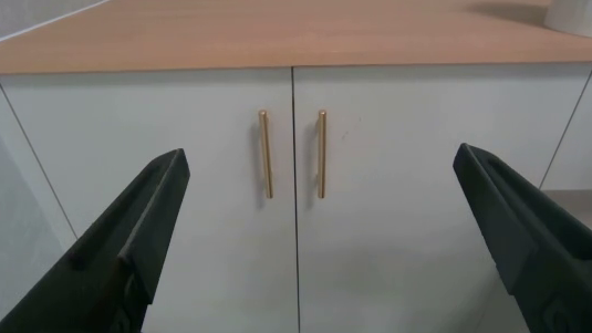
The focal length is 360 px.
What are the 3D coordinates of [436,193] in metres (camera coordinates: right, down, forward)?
(0.237, 0.045, 0.594)

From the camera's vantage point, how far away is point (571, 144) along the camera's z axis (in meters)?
0.545

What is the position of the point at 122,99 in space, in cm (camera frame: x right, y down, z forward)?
(-23.9, -9.3, 49.5)

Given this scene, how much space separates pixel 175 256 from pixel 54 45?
1.303 feet

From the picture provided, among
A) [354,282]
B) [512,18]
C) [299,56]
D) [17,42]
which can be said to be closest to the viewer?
[299,56]

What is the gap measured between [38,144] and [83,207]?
5.06 inches

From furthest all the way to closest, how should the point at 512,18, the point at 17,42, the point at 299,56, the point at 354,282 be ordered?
the point at 354,282
the point at 512,18
the point at 17,42
the point at 299,56

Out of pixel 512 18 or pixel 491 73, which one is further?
pixel 512 18

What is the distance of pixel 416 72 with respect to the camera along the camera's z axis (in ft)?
1.565

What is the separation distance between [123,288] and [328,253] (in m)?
0.622

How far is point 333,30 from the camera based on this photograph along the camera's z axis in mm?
559

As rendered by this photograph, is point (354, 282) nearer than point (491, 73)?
No

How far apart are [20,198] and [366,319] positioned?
714mm

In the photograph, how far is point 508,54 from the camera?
0.460m

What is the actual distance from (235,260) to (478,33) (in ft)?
1.851

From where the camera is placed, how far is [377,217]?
24.60 inches

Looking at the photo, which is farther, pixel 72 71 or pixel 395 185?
pixel 395 185

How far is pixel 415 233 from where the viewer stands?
2.126 feet

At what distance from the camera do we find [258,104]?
0.501m

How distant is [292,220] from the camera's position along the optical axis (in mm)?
627

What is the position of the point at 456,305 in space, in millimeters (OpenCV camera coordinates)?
(357, 309, 775)

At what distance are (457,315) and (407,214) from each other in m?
0.356

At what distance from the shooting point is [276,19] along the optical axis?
0.637 metres
